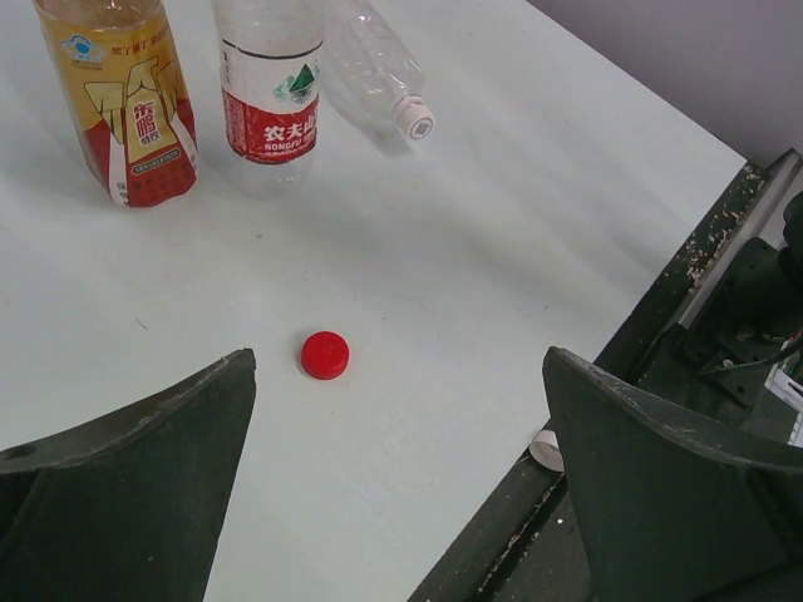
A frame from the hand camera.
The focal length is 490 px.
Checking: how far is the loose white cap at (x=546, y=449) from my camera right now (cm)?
33.3
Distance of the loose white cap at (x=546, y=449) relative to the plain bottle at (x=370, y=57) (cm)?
39.1
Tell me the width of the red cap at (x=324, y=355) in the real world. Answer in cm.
3.3
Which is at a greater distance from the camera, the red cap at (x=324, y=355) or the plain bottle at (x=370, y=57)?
plain bottle
